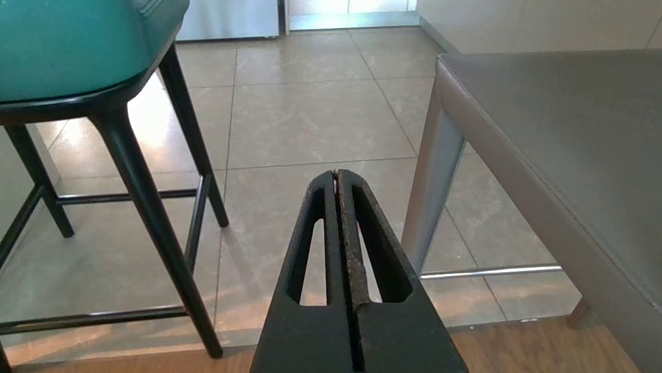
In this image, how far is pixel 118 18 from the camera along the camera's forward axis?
0.409m

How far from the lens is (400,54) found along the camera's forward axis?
199.7 cm

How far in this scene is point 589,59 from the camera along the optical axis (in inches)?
18.07

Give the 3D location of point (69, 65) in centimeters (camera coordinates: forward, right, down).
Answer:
(40.0, -26.8, -12.5)

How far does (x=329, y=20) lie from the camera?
220.4 centimetres

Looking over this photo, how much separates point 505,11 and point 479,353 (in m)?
1.140

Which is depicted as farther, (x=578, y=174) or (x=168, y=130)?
(x=168, y=130)

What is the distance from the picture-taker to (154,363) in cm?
75.2

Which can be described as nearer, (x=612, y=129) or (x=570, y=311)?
(x=612, y=129)

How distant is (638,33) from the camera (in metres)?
0.933

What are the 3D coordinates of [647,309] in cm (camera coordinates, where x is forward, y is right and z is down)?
(21.5, 16.1, 6.3)

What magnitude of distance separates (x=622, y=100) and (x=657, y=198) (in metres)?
0.146

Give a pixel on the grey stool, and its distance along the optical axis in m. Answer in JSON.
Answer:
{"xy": [579, 155], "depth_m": 0.314}

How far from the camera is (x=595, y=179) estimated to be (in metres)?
0.291

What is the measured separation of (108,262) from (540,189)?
0.953m

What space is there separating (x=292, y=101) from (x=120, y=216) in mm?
812

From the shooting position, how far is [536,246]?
1.037 metres

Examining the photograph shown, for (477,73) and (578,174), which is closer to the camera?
(578,174)
